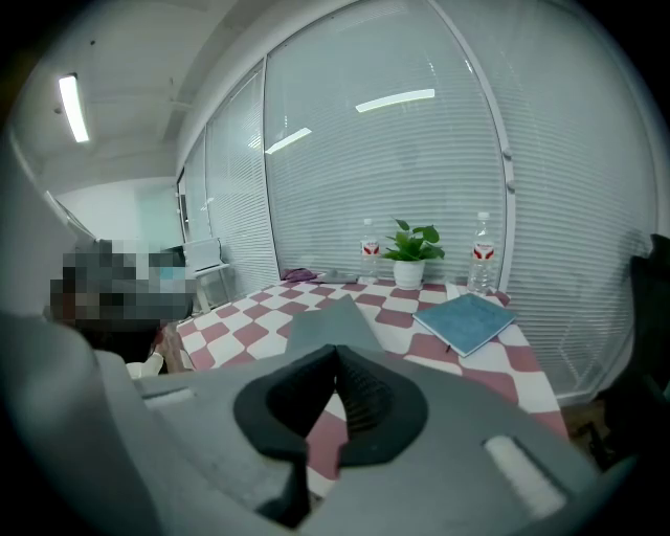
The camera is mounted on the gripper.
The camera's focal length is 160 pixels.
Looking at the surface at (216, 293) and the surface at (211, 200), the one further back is the surface at (216, 293).
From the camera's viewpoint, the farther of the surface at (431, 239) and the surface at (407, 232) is the surface at (407, 232).
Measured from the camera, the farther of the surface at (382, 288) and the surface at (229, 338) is the surface at (382, 288).
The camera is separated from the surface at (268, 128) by 73.2 centimeters.
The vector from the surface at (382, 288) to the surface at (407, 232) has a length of 22.2 centimeters.
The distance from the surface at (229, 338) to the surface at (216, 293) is 210.9 centimeters.
